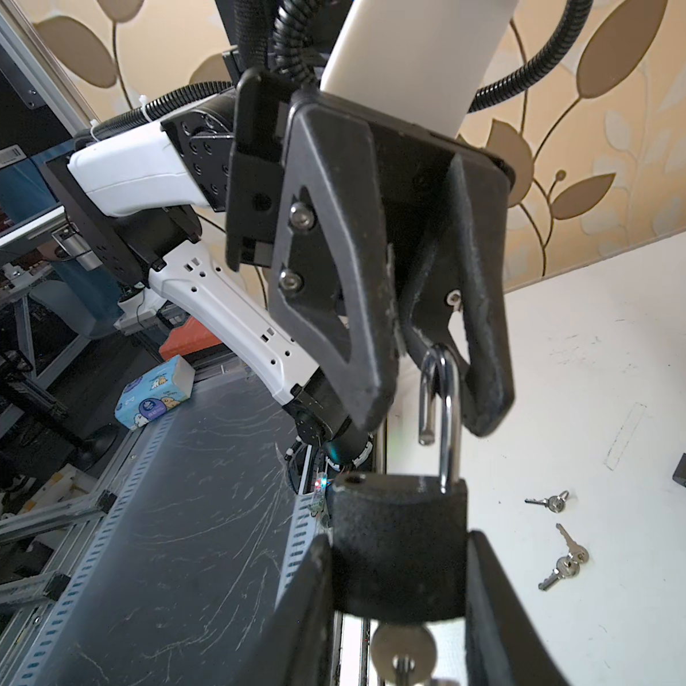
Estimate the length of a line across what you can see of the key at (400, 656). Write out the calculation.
Actual size ≈ 1.5 cm
Opposite edges: (370, 656), (437, 656)
Apparent size = 437 - 370 = 67 px
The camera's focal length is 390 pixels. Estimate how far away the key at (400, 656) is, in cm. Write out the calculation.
Distance from the camera = focal length × actual size / apparent size = 390 × 1.5 / 67 = 8.7 cm
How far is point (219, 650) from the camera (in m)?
0.422
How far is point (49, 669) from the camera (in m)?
0.486
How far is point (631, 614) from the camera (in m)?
0.322
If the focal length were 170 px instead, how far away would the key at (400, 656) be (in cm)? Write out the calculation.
Distance from the camera = focal length × actual size / apparent size = 170 × 1.5 / 67 = 3.8 cm
